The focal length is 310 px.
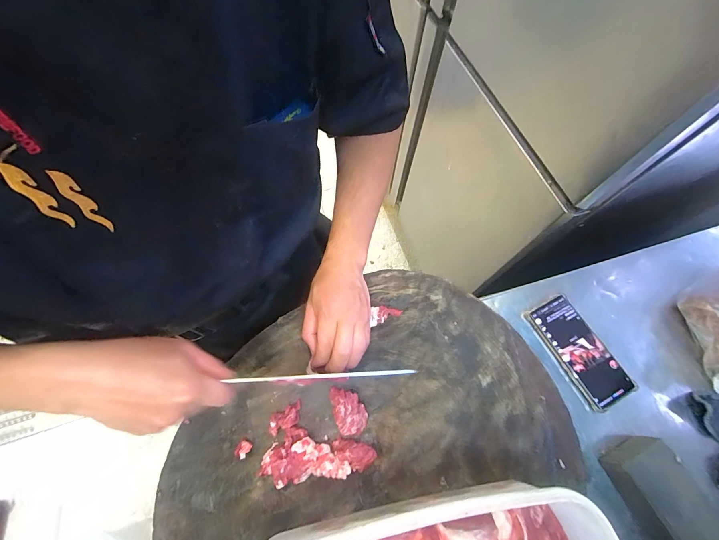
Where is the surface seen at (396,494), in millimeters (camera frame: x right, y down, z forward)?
(40, 241, 329)

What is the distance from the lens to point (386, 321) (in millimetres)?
407

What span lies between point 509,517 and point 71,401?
1.228 feet

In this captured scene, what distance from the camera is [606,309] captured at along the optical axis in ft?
1.69

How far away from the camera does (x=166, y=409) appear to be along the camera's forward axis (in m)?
0.25

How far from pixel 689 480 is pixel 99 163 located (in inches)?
26.95

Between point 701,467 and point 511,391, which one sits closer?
point 511,391

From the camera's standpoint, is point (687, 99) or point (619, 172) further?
point (619, 172)

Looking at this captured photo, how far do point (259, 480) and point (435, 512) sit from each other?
19.1 cm

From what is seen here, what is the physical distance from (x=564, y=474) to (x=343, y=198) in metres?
0.40

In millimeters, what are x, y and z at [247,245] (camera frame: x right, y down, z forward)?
(-107, -24, 294)

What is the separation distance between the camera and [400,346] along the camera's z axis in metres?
0.40

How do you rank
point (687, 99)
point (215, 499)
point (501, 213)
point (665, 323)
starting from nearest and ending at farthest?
point (215, 499) → point (687, 99) → point (665, 323) → point (501, 213)

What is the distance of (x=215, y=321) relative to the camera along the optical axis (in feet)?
1.15

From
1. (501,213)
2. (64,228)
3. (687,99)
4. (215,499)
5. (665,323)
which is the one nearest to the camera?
(64,228)

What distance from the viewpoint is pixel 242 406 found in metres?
0.36

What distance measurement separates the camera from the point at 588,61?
19.25 inches

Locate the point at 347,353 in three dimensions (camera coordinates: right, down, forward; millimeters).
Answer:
(-13, 92, 338)

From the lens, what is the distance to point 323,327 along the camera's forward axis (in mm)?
344

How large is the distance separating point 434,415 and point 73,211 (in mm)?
378

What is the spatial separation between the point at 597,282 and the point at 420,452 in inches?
17.40

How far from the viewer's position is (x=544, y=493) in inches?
9.93

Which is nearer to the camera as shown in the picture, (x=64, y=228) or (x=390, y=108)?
(x=64, y=228)
